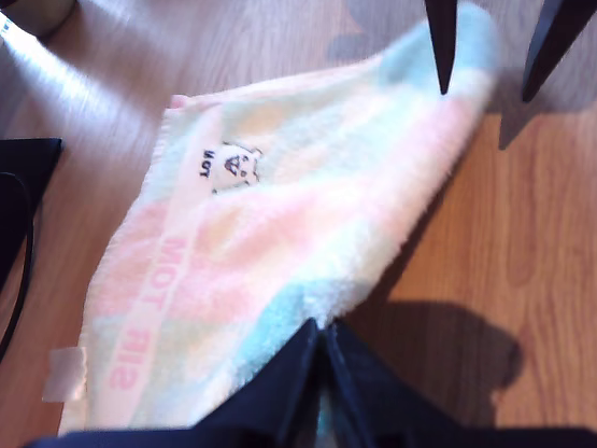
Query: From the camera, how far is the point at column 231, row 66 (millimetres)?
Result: 353 mm
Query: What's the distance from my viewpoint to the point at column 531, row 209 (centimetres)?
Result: 22.3 cm
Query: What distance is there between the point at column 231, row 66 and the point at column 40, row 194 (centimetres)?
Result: 18.0 cm
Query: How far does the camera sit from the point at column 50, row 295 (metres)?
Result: 0.337 m
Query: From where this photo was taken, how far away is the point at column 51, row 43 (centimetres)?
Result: 48.0 cm
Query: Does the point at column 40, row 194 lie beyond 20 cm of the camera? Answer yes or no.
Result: yes
